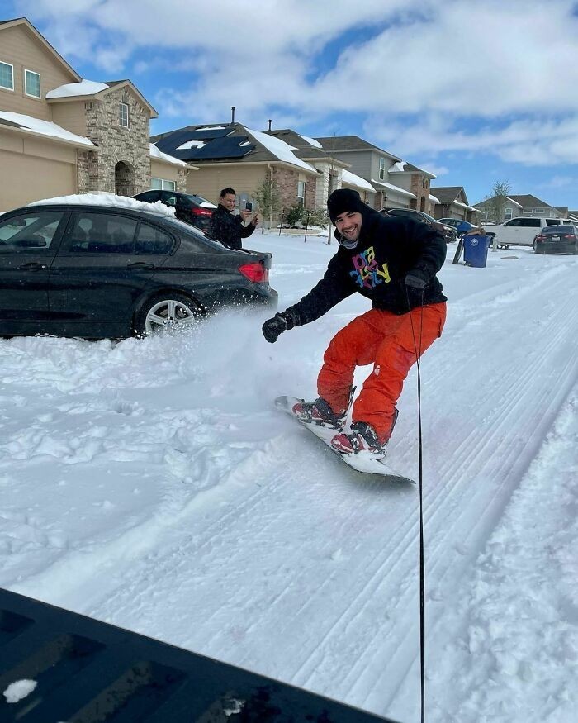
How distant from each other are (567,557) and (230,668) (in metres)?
1.62

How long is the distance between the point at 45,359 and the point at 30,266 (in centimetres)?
110

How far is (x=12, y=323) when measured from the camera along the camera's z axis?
584 centimetres

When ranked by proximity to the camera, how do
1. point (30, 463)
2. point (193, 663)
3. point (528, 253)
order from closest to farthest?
point (193, 663) → point (30, 463) → point (528, 253)

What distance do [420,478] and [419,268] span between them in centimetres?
122

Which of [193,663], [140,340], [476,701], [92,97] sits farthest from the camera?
[92,97]

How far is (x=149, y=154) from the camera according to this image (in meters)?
24.6

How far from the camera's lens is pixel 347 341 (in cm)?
385

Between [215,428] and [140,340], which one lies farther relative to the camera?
[140,340]

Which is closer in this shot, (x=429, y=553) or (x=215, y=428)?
(x=429, y=553)

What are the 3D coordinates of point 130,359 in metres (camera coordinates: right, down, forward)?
(-1.44, -0.01, 5.43)

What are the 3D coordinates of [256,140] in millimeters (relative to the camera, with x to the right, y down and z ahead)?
(-1672, -11342, 30688)

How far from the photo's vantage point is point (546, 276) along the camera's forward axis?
50.0ft

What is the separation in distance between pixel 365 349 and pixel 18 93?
70.3 feet

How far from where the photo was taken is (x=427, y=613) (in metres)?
2.20

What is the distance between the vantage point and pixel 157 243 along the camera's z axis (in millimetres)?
5977

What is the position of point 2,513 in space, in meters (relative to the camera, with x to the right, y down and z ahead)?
(-1.30, 0.69, 2.72)

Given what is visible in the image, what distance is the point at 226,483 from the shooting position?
313 cm

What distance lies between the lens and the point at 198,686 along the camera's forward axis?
4.70 ft

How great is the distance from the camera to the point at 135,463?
3.33 metres

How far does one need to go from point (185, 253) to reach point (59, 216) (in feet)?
4.47

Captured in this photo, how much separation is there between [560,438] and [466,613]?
1993mm

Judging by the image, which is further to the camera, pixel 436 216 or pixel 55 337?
pixel 436 216
